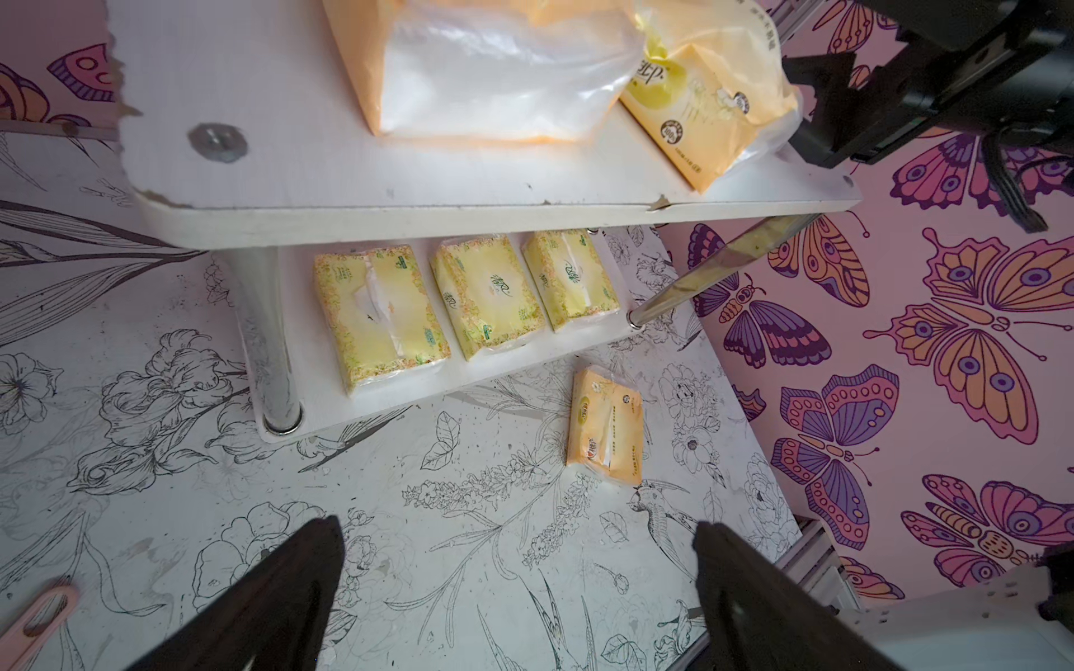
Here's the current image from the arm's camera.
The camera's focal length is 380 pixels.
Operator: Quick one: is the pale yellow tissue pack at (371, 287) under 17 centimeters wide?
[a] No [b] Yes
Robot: [b] Yes
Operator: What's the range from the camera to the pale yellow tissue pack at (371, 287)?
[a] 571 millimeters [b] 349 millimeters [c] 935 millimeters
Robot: [b] 349 millimeters
